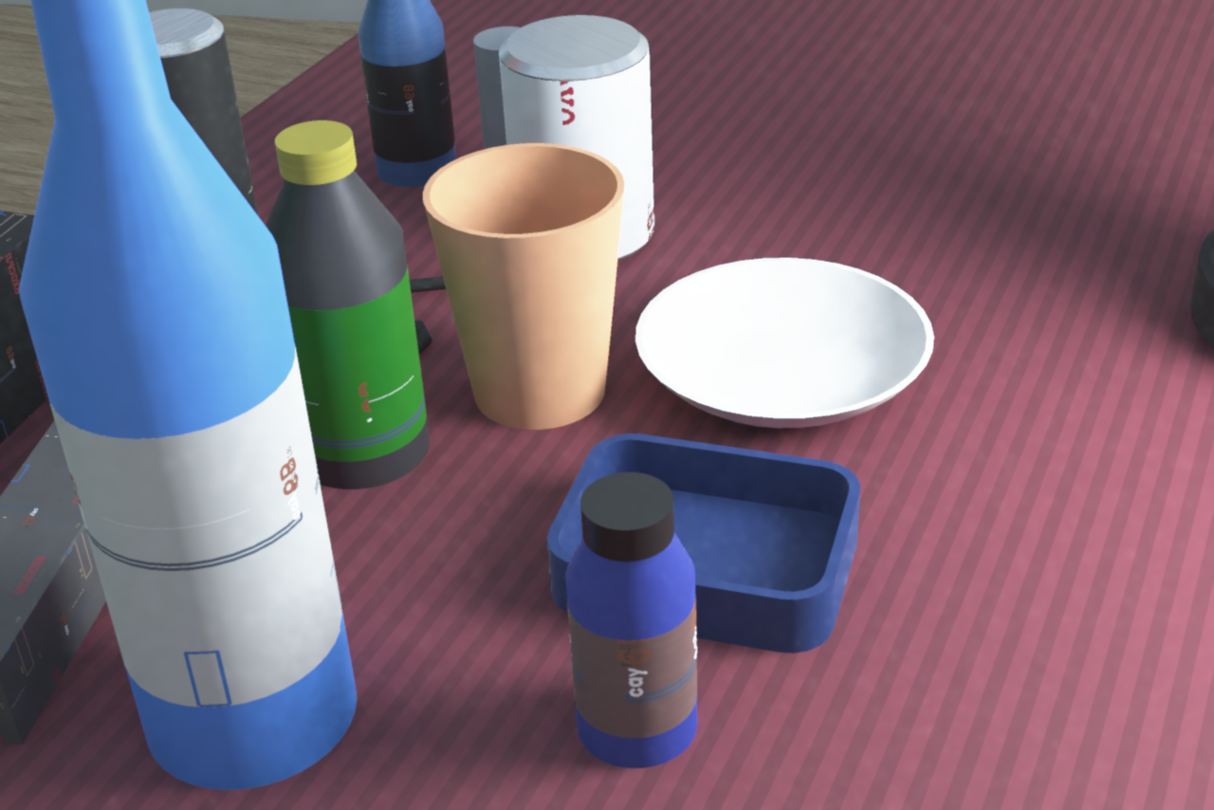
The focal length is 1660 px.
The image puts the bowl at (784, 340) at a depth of 30.8 inches.
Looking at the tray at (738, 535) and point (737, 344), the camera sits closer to the tray at (738, 535).
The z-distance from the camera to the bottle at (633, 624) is 21.1 inches.
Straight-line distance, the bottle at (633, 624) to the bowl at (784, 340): 11.0 inches.
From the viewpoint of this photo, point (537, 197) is 29.5 inches away.
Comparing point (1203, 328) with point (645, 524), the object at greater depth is point (1203, 328).
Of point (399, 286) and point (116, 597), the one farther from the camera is point (399, 286).
